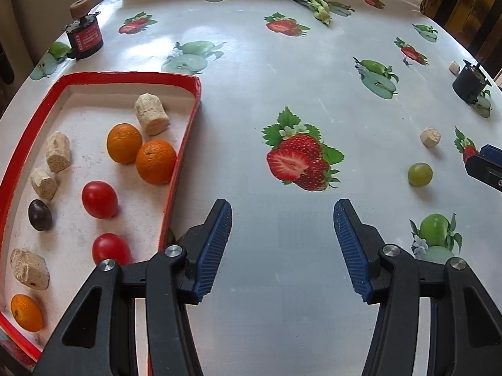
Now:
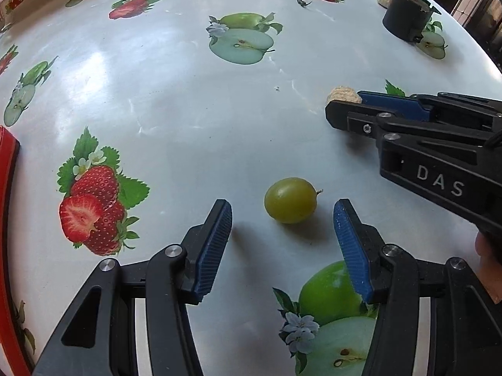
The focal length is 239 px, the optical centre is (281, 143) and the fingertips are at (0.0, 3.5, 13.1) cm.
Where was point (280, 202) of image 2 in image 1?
[415, 174]
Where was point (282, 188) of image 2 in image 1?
[417, 166]
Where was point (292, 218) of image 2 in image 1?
[419, 183]
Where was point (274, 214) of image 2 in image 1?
[411, 179]
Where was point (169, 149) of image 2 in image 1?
[356, 136]
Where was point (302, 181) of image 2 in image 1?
[426, 164]
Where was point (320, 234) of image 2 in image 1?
[429, 197]
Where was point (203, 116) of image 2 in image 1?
[369, 122]
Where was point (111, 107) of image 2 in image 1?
[305, 99]
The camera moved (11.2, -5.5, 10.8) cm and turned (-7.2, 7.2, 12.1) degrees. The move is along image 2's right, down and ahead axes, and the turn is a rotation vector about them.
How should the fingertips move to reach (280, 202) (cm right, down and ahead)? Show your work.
In image 1: (415, 174)
Lens distortion: too large to triangulate
Depth by eye: about 12.0 cm
Right of the camera = (x - centre x) * depth / focal length = (280 - 281) * 12.0 / 239 = -0.1 cm
Down from the camera = (y - centre y) * depth / focal length = (202 - 143) * 12.0 / 239 = 3.0 cm
From the fingertips = (right, down, depth) - fingertips = (-0.1, 3.0, 12.0) - (0.0, 3.5, 13.1) = (-0.1, -0.5, -1.1) cm
Between the fingers? yes
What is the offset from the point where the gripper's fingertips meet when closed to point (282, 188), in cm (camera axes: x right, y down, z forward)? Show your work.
In image 1: (417, 166)
Lens distortion: too large to triangulate
Depth by eye: about 12.2 cm
Right of the camera = (x - centre x) * depth / focal length = (282 - 281) * 12.2 / 239 = 0.1 cm
Down from the camera = (y - centre y) * depth / focal length = (188 - 143) * 12.2 / 239 = 2.3 cm
From the fingertips = (right, down, depth) - fingertips = (0.1, 2.3, 12.2) - (0.0, 3.5, 13.1) = (0.1, -1.2, -0.9) cm
Between the fingers? maybe
